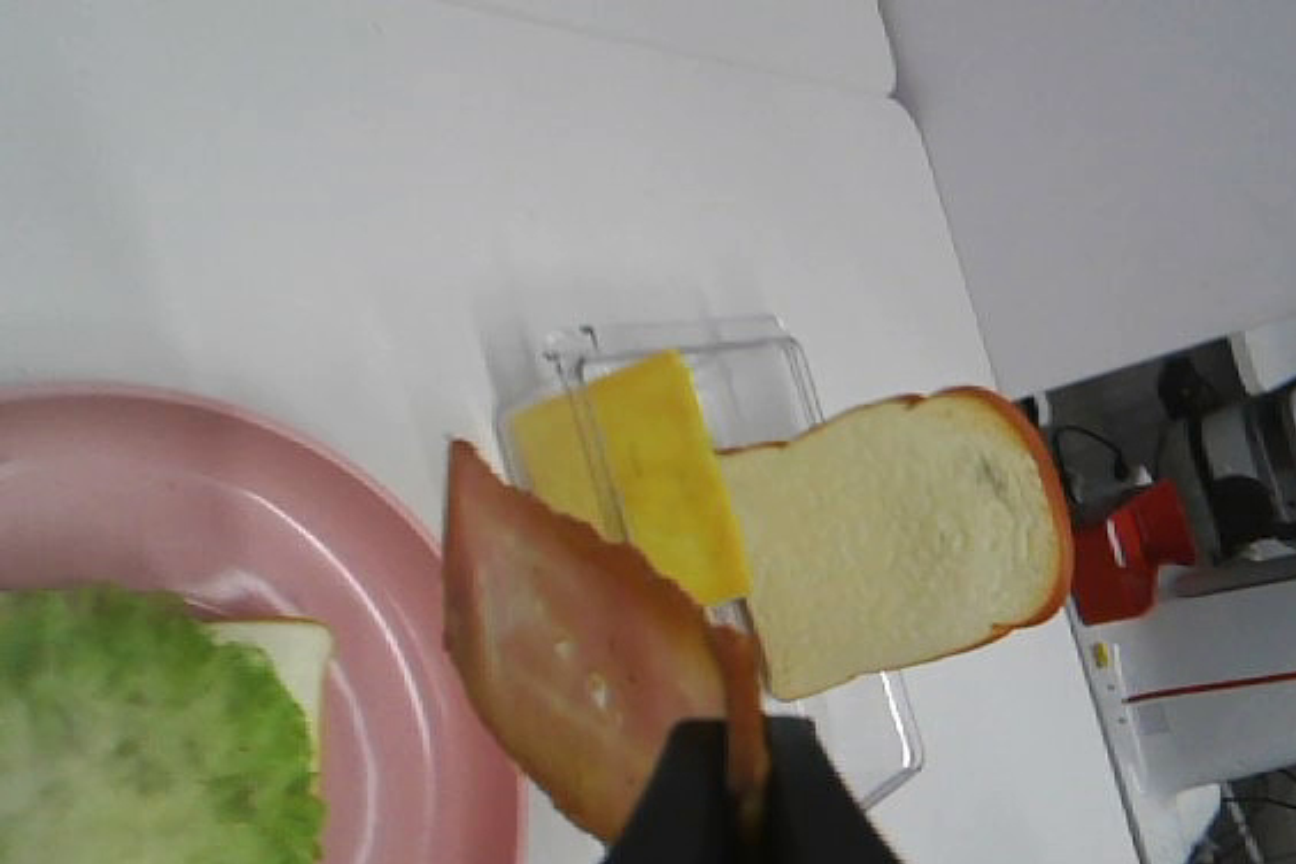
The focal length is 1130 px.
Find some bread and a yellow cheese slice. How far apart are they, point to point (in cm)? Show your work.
Bread: pixel (906, 529), depth: about 42.8 cm
Yellow cheese slice: pixel (676, 515), depth: about 35.2 cm
Difference in the image plane: about 8.3 cm
Depth difference = 42.8 - 35.2 = 7.6 cm
Distance = sqrt(difference in the image plane^2 + depth difference^2) = sqrt(8.3^2 + 7.6^2) = 11.3 cm
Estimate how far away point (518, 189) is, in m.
0.437
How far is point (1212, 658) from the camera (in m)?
1.740
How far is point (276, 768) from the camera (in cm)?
27.9
